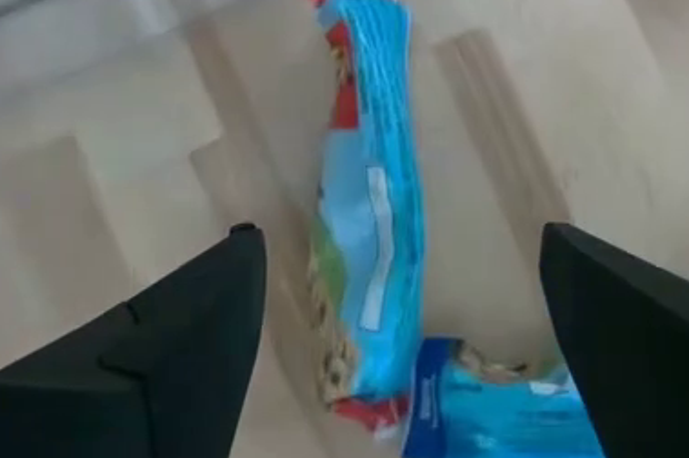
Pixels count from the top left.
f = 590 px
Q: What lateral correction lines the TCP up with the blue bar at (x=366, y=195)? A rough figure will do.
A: 1 centimeter left
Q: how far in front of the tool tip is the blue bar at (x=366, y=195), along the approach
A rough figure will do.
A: 5 centimeters
